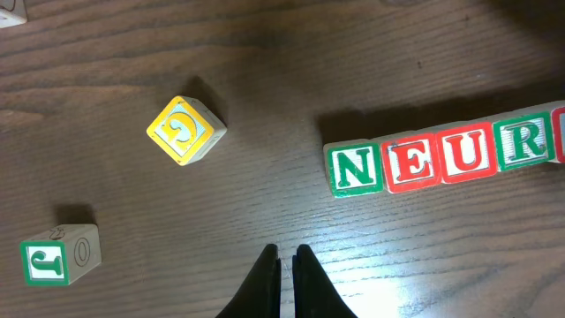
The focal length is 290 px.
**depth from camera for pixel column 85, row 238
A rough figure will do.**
~8 inches

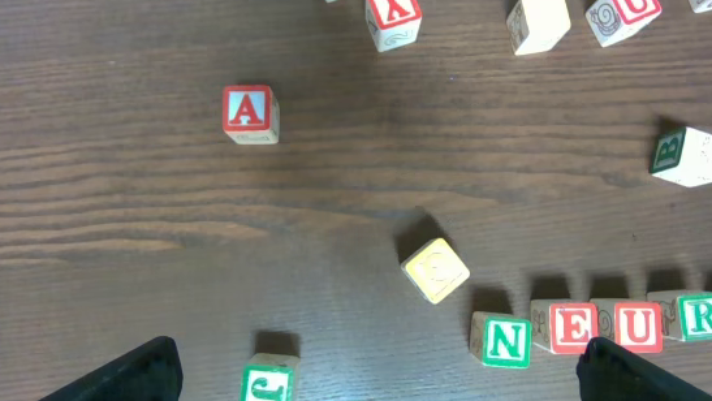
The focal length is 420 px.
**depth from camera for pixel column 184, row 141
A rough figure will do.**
~12 inches

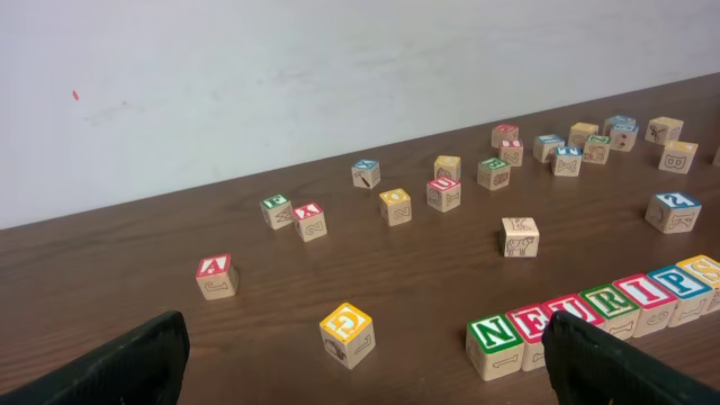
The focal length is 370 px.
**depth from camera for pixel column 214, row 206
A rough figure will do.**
~21 inches

